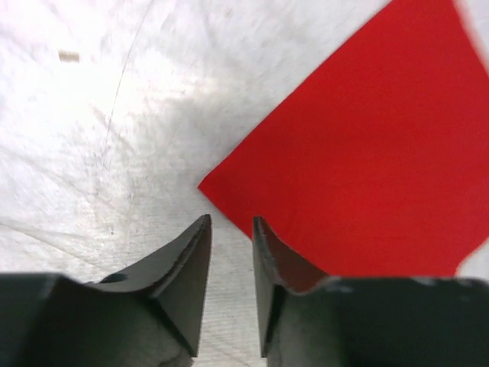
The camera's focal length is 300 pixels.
sideways offset of the square red paper napkin at pixel (365, 170) from fingertips	89 millimeters to the right
